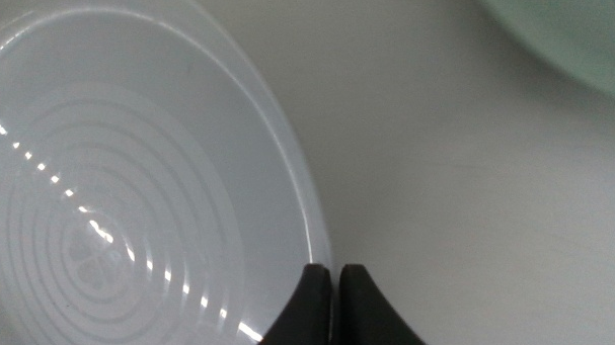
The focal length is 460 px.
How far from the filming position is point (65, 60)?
0.541 ft

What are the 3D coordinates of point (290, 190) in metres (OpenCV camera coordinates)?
(-0.006, 0.007, 0.165)

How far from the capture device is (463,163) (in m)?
0.166

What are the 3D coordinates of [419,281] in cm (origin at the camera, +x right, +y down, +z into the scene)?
(4.2, 4.1, 17.0)

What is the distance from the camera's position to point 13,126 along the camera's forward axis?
0.554 ft

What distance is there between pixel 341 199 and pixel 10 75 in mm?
130

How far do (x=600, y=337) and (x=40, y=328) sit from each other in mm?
206

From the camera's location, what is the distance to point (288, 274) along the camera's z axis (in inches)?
6.42

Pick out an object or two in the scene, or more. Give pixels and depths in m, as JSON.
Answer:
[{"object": "grey bowl", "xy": [118, 196], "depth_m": 0.166}]

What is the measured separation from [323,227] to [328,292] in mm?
71

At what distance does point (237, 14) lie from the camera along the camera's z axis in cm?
17.3

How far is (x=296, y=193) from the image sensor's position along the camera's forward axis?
0.167 meters

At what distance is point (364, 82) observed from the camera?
6.64 inches

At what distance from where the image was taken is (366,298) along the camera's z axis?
9.6cm

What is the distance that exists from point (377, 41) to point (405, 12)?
0.046 ft
